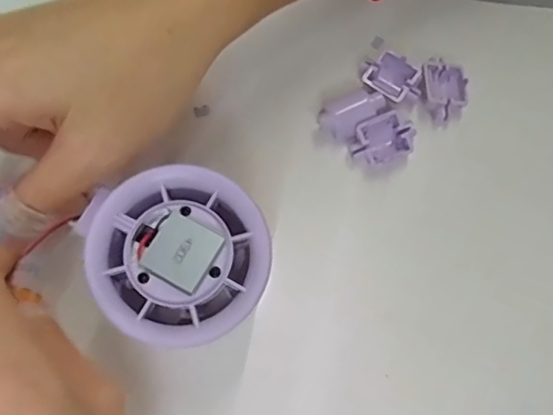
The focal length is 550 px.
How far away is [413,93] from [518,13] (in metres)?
0.07

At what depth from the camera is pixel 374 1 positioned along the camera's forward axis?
263mm

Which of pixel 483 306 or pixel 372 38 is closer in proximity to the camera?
pixel 483 306

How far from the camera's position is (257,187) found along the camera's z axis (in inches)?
9.48

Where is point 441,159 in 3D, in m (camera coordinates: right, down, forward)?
(0.072, -0.021, 0.242)

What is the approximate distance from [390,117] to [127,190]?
0.387ft

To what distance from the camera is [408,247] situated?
237 mm

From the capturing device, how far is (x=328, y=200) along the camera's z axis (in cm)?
24.0

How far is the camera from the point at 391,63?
248 mm

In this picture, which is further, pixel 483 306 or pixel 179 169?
pixel 483 306

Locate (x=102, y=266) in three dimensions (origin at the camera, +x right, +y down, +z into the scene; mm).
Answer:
(-55, 19, 178)

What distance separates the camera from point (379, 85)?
0.25 metres

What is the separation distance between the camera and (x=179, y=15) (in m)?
0.18

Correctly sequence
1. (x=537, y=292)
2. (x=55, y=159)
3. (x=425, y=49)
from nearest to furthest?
(x=55, y=159) < (x=537, y=292) < (x=425, y=49)

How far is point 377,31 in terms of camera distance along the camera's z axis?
0.26 metres

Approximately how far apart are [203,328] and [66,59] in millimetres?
92

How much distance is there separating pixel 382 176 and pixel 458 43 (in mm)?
76

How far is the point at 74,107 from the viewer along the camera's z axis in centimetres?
17.4

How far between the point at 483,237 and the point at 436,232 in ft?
0.06

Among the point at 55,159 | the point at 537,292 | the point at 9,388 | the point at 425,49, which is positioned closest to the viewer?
the point at 9,388

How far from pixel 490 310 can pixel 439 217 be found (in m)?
0.04

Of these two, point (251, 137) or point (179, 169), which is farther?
point (251, 137)

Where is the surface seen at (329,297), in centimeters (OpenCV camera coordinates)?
(2.2, 3.8, 23.3)
